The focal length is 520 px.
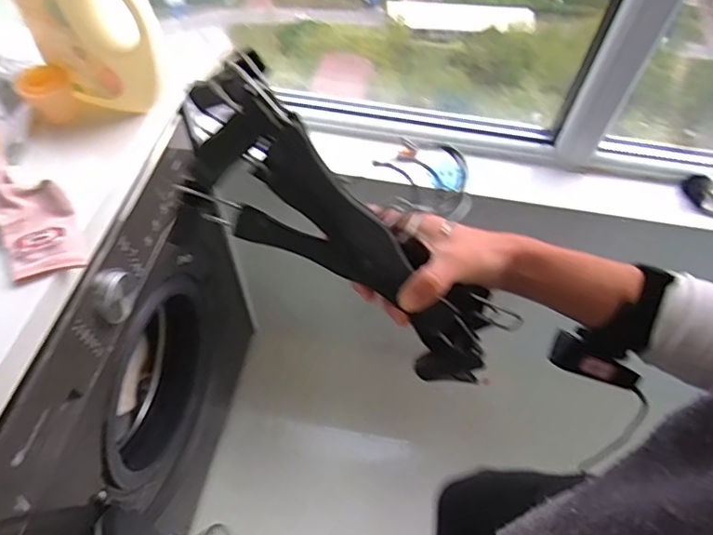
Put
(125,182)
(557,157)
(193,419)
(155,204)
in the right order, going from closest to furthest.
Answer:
(125,182) → (155,204) → (557,157) → (193,419)

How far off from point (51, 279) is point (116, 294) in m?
0.146

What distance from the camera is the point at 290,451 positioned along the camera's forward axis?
136.9 centimetres

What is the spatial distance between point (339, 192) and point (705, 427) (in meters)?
0.260

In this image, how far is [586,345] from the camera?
437mm

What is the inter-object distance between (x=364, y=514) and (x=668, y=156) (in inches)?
40.88

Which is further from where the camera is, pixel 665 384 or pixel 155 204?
pixel 155 204

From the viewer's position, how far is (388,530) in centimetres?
129.7

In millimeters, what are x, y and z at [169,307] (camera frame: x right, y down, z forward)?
(-401, 84, 1135)

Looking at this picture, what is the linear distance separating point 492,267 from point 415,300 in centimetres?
7.0

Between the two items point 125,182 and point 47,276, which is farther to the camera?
point 125,182

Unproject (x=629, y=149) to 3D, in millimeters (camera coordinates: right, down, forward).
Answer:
(461, -200, 871)

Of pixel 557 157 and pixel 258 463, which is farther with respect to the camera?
pixel 258 463

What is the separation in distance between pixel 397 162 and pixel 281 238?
0.538 m

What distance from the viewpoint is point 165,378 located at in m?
1.145

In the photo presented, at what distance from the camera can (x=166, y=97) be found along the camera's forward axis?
25.55 inches

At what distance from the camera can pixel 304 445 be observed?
138.7cm

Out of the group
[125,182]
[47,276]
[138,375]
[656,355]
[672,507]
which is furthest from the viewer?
[138,375]

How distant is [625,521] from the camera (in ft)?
0.997

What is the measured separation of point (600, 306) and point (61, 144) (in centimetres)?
71.6

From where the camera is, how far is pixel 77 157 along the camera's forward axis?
2.449 feet

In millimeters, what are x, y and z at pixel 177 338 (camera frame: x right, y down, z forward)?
(-393, 153, 1160)

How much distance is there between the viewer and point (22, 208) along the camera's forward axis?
0.565 m
